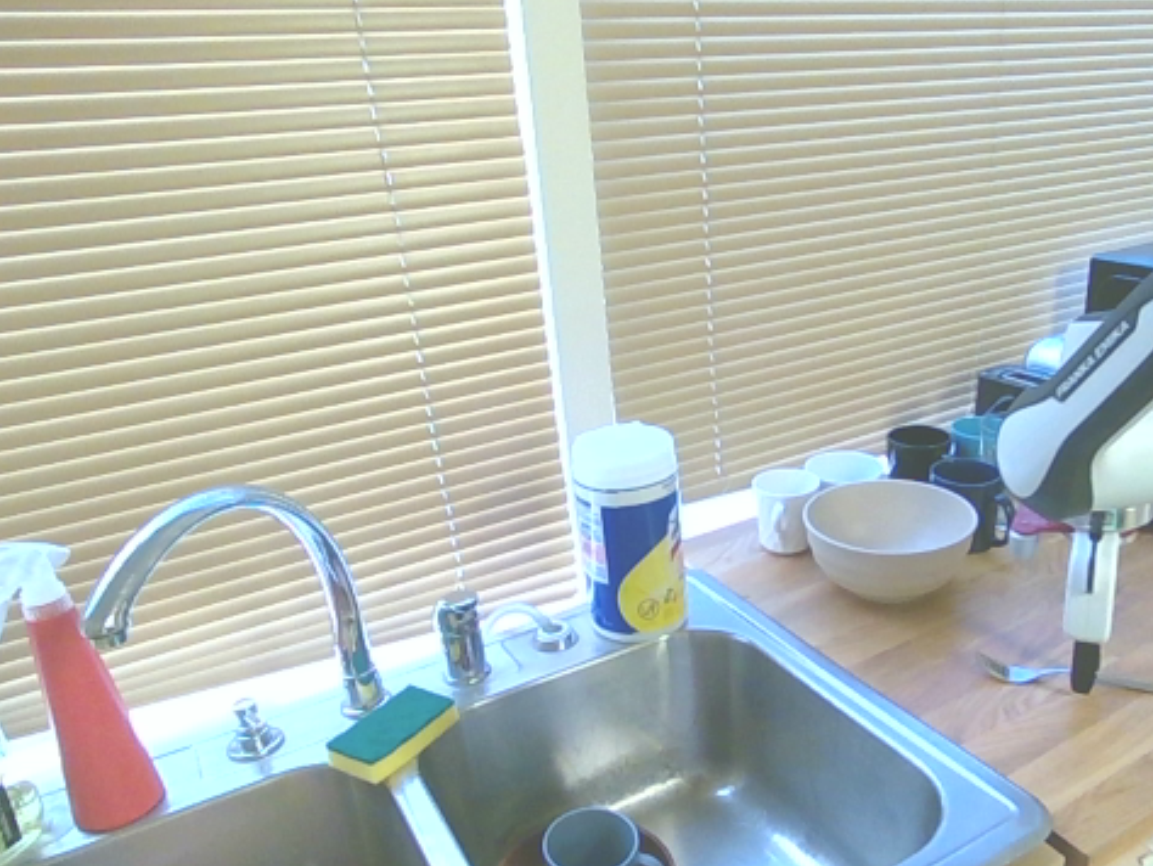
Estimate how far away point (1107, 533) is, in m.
0.79
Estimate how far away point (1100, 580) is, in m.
0.76
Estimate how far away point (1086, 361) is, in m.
0.61
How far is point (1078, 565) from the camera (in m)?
0.76
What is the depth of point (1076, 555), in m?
0.77
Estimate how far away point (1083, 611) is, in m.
0.77
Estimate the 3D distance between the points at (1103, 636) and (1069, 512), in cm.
14.9
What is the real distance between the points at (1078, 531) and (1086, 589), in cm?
6.2
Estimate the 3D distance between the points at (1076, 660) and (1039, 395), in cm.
30.5
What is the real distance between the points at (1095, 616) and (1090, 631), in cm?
1.4
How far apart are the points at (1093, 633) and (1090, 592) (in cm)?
3.6
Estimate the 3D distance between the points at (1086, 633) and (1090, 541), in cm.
7.8
